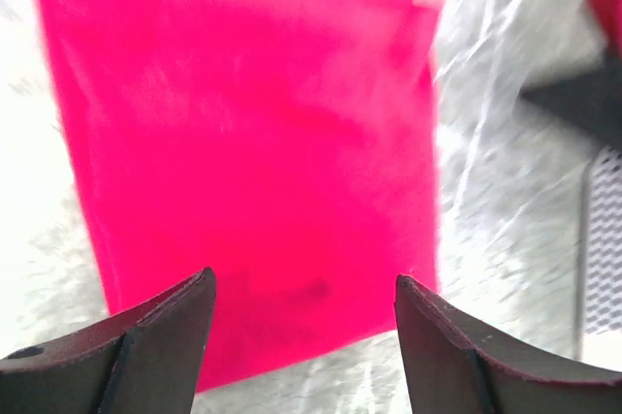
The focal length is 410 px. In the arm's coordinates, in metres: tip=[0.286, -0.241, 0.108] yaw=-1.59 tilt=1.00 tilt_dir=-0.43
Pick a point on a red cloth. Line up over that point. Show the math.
Red cloth: pixel (249, 122)
Going straight down, the gripper lands at: (228, 265)
Offset right in the picture ≈ 0.011 m
Offset up in the picture ≈ 0.080 m
Picture right, in the arm's axes = (cos(yaw), sin(yaw)) = (cos(-1.59), sin(-1.59)) = (-0.019, -1.000)
Picture up, in the arm's axes = (-sin(yaw), cos(yaw)) = (1.000, -0.019)
Move = offset right × picture right + offset up × picture up = 0.011 × (-0.019, -1.000) + 0.080 × (1.000, -0.019) = (0.080, -0.013) m
Target = tip + move = (0.286, -0.241) + (0.080, -0.013) = (0.366, -0.254) m
Length of the move = √(0.080² + (-0.013)²) = 0.081 m
Lined up to begin with (within 0.02 m)? 0.081 ≥ 0.02, so no
